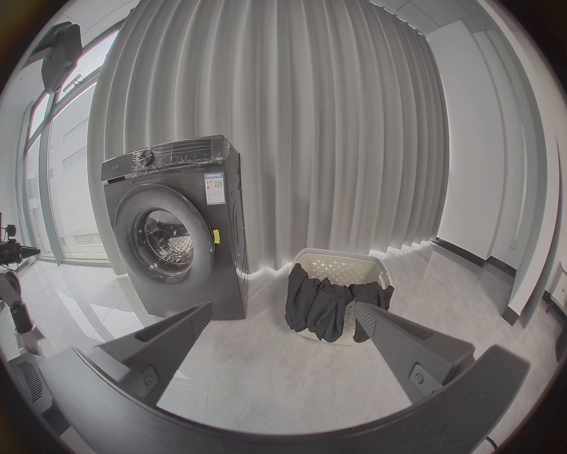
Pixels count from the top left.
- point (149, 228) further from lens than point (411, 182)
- no
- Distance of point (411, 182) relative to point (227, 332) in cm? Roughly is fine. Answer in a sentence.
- I get 178 cm.
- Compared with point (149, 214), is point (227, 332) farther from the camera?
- yes
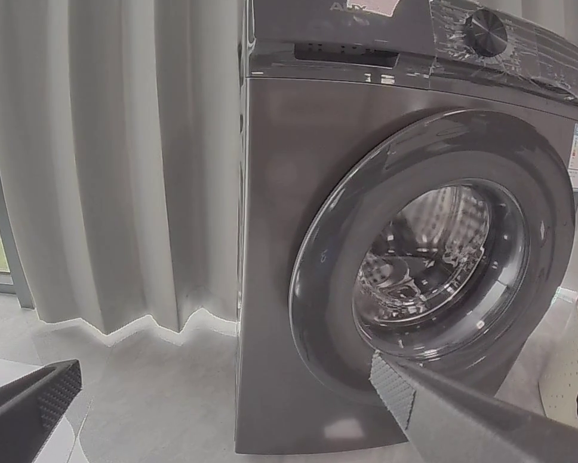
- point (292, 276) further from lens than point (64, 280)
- no
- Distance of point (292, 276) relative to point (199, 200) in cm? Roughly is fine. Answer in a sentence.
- I get 50 cm.
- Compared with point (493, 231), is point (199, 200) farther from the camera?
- yes
